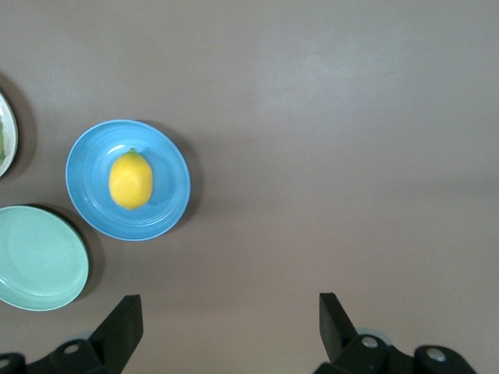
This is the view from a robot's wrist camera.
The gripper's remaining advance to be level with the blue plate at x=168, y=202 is 0.338 m.
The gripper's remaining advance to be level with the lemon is 0.284 m.
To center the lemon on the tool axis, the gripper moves 0.164 m left and 0.039 m up.
